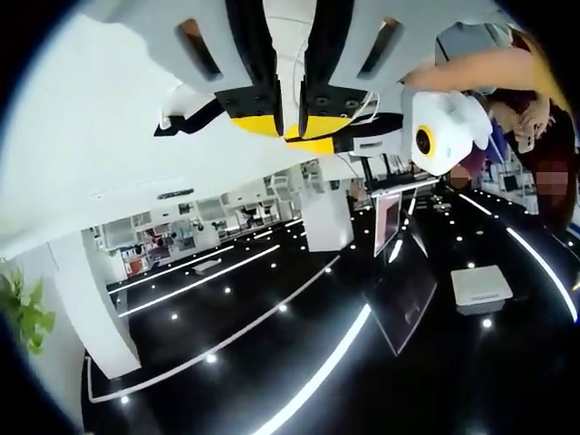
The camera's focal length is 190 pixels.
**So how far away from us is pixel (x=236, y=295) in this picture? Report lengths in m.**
Roughly 3.9 m.

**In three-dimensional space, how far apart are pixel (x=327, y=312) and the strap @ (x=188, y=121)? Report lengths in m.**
Roughly 3.3 m.

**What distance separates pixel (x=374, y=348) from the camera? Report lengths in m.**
Roughly 1.8 m.

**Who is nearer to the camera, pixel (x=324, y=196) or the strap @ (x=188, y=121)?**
The strap @ (x=188, y=121).

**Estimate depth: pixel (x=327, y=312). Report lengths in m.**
Roughly 2.9 m.

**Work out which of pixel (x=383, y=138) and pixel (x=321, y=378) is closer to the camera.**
Pixel (x=383, y=138).

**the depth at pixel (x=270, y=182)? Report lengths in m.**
Roughly 3.3 m.

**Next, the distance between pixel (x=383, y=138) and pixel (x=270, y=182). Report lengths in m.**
Roughly 3.3 m.

